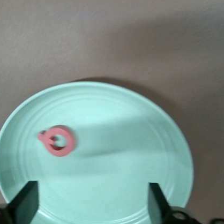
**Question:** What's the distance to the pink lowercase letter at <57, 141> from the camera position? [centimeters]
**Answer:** approx. 21.7 centimeters

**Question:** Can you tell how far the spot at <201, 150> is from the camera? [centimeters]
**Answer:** approx. 22.0 centimeters

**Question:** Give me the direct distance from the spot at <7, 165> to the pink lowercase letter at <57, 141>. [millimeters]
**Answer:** approx. 61 millimeters

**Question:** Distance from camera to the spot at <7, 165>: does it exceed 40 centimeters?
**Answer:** no

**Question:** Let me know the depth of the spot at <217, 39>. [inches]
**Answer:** approx. 7.3 inches

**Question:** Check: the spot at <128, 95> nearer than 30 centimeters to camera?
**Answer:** yes

